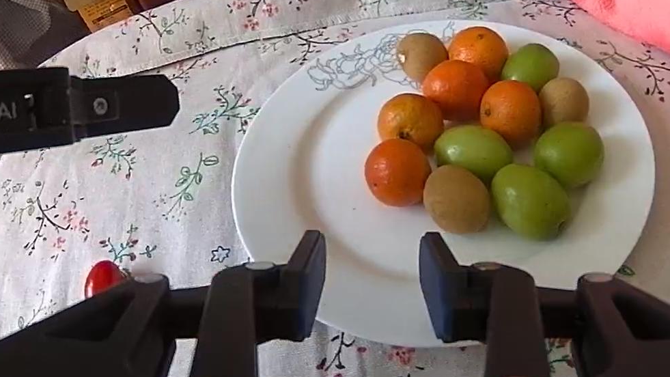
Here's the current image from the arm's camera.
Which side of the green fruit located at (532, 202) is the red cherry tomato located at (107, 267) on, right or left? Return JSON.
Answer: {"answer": "left"}
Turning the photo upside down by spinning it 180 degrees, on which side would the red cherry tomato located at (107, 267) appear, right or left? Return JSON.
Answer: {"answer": "right"}
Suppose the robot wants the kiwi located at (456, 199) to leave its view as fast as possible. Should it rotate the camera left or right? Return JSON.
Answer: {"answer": "left"}
